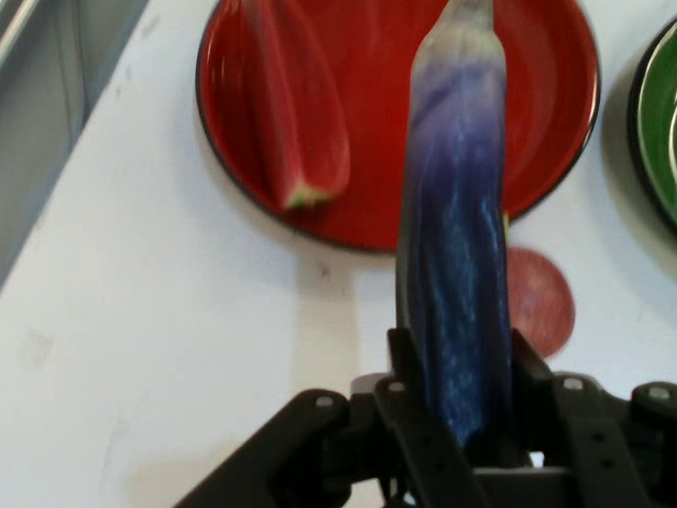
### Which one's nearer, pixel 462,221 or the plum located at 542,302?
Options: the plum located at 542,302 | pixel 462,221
pixel 462,221

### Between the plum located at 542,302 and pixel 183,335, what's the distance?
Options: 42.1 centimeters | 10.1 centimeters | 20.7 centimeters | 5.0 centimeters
20.7 centimeters

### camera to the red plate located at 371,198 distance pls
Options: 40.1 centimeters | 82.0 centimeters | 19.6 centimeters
40.1 centimeters

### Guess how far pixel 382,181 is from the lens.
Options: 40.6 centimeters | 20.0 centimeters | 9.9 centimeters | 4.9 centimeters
40.6 centimeters

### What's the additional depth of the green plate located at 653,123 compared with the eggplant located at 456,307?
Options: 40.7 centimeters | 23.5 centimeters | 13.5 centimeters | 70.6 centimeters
23.5 centimeters

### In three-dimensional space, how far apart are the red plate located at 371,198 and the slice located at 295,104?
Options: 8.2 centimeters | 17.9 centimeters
8.2 centimeters

